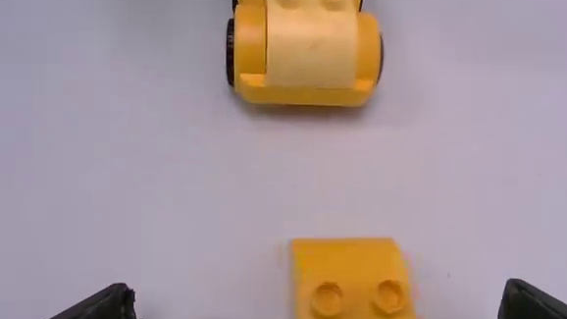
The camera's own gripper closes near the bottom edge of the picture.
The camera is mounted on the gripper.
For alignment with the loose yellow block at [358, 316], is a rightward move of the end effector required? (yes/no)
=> yes
